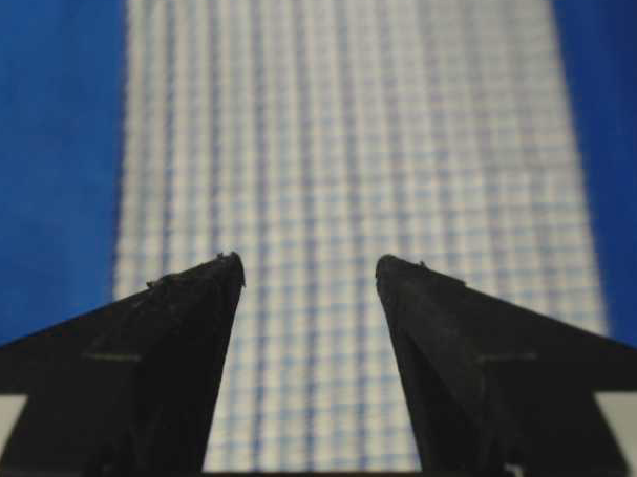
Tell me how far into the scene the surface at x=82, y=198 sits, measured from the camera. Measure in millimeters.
about 385 mm
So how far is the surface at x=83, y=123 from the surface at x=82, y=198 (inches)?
about 1.9 in
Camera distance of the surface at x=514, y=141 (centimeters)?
about 40.9 cm
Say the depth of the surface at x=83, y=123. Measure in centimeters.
about 40.3 cm
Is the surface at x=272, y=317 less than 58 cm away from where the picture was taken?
yes
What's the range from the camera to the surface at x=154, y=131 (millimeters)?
about 403 mm
